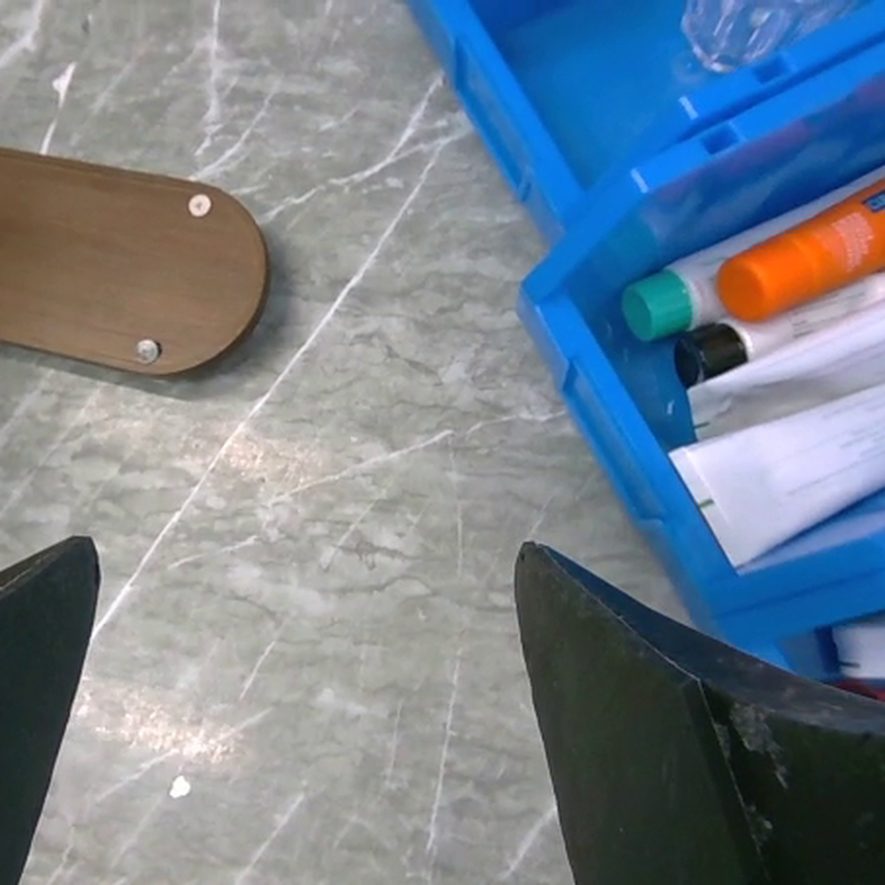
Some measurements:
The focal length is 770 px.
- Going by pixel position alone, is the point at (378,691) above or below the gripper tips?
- The point at (378,691) appears below the gripper tips in the image.
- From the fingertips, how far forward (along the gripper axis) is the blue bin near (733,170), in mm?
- About 178 mm along the axis.
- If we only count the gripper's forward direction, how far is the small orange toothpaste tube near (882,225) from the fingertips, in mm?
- Looks like 193 mm.
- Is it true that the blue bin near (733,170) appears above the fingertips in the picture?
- Yes.
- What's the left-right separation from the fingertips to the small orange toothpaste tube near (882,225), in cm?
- Probably 22.9 cm to the right.
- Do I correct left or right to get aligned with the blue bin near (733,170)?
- Right, no doubt.
